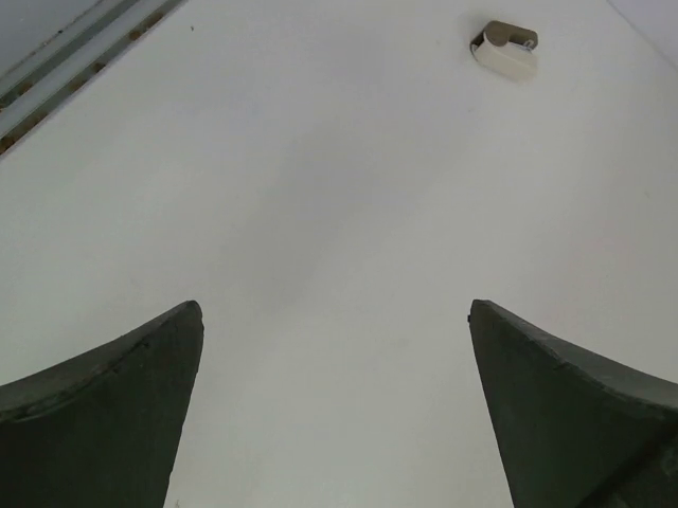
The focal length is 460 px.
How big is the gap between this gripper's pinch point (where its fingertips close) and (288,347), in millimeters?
195

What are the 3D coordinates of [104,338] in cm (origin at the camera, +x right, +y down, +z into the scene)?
(-15.4, 5.5, 30.0)

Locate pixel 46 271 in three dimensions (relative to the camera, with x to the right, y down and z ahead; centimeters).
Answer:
(-19.1, 1.1, 29.7)

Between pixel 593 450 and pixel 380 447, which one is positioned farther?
pixel 380 447

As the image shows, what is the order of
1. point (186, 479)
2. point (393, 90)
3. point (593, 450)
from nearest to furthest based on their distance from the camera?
1. point (593, 450)
2. point (186, 479)
3. point (393, 90)

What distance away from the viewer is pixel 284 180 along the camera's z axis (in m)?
0.359

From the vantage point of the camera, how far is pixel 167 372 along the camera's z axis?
118 mm

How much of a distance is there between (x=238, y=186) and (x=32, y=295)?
6.06 inches

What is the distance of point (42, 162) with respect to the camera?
1.015 feet

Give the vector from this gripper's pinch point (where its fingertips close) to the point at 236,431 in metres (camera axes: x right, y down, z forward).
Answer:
(-0.069, 0.103, 0.164)

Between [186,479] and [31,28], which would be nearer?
[186,479]

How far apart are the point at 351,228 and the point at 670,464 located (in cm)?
31.4

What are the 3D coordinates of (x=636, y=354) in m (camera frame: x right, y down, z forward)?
(0.284, 0.096, 0.431)

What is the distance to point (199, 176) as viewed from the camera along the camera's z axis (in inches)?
13.37

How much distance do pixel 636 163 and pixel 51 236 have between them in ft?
1.785

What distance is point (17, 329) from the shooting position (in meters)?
0.286

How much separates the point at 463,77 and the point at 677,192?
0.277m

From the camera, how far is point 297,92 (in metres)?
0.376

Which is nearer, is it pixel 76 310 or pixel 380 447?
pixel 76 310

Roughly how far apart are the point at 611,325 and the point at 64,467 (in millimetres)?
467

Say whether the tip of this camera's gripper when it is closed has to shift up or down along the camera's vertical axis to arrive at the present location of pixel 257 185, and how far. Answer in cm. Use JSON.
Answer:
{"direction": "up", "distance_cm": 7.1}

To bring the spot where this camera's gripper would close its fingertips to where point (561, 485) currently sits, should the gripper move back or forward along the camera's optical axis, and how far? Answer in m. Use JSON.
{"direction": "back", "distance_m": 0.061}

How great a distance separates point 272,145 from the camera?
1.186 feet

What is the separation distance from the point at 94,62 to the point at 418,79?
0.874 ft

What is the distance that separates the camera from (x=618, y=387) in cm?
7.6

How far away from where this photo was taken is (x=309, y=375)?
0.335 metres

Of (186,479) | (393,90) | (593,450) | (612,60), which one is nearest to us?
(593,450)
